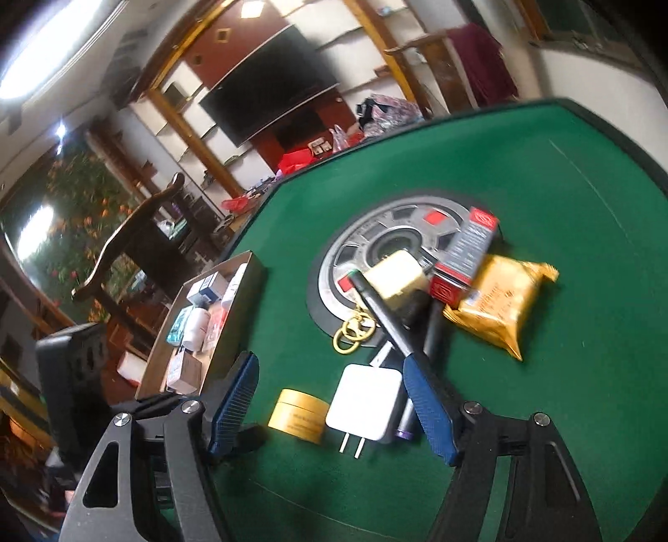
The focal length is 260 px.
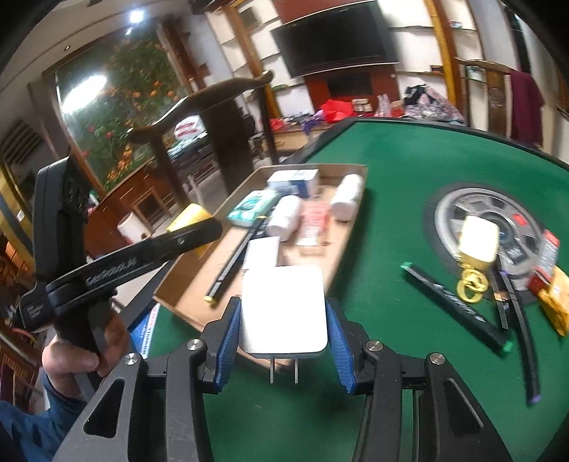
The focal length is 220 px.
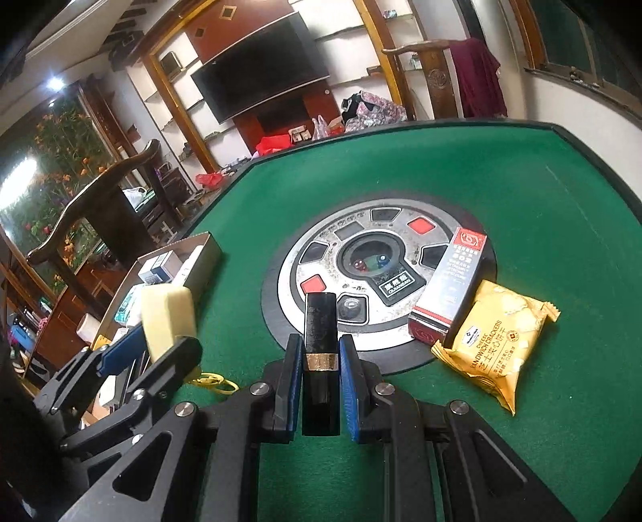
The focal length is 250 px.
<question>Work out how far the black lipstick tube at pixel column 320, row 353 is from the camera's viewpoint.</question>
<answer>around 11.5 centimeters</answer>
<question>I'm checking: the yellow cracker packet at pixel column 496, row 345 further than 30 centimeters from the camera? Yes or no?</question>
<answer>no</answer>
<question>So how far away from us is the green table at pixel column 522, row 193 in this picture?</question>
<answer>around 21.0 centimeters</answer>
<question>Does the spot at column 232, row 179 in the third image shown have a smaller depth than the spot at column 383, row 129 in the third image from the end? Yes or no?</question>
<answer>yes</answer>
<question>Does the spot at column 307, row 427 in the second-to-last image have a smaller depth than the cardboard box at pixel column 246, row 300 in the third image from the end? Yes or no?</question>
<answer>yes</answer>
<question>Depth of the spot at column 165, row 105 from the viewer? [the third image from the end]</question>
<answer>around 184.9 centimeters</answer>
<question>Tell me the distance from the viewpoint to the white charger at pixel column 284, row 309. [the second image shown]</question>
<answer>around 10.8 centimeters</answer>
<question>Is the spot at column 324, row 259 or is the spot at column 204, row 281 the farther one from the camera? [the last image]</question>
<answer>the spot at column 204, row 281</answer>
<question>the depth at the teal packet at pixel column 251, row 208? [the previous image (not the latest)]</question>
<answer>around 33.3 centimeters</answer>
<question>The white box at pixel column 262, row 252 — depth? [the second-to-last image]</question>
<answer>around 24.0 centimeters</answer>
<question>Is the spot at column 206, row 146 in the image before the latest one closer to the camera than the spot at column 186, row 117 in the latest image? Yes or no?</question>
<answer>yes</answer>
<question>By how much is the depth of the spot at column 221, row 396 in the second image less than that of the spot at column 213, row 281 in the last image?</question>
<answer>14.3 centimeters</answer>
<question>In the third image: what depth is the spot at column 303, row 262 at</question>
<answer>around 26.3 centimeters</answer>
